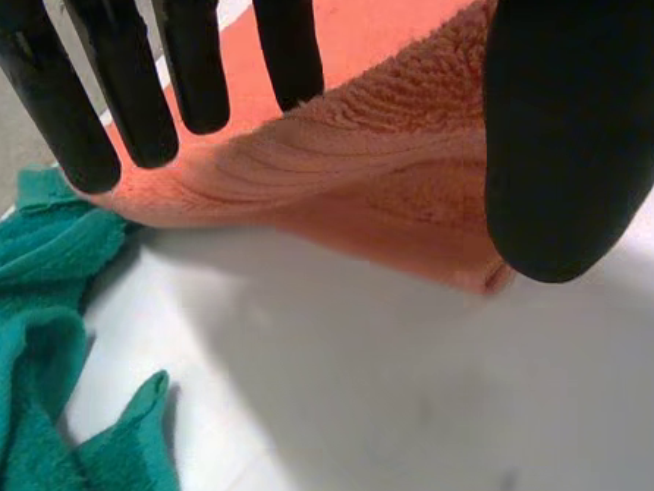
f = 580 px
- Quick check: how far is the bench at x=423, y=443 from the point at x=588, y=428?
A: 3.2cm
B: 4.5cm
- A: 3.2cm
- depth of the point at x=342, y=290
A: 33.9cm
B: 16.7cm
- B: 16.7cm
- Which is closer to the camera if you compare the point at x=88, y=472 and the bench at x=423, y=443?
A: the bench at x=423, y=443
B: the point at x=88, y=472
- A: the bench at x=423, y=443
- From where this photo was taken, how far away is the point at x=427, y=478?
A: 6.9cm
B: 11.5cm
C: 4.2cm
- B: 11.5cm
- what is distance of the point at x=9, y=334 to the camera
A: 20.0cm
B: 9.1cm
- A: 20.0cm
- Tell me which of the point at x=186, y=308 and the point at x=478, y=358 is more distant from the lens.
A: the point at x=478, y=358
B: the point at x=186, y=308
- B: the point at x=186, y=308
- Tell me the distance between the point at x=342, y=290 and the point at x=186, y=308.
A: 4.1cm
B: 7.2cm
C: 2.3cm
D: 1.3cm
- B: 7.2cm
